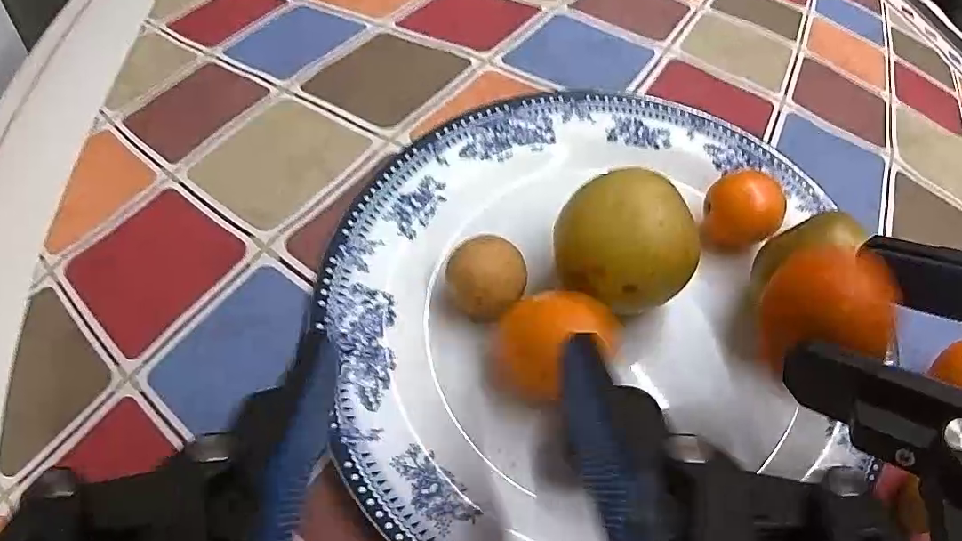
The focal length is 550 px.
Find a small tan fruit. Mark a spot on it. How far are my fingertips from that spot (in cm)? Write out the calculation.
Where the fingertips would meet: at (448, 350), depth ~ 13.1 cm
Small tan fruit: at (487, 275), depth ~ 17.5 cm
Ahead = object depth - fingertip depth = 17.5 - 13.1 = 4.4 cm
Right of the fingertips ~ 1.3 cm
Down from the fingertips ~ -1.3 cm
Total distance = sqrt(ahead**2 + right**2 + down**2) = sqrt(4.4**2 + 1.3**2 + (-1.3)**2) = 4.8 cm
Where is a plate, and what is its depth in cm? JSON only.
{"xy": [462, 472], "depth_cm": 14.7}
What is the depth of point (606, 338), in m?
0.154
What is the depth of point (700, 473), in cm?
6.9
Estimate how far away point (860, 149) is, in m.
0.243
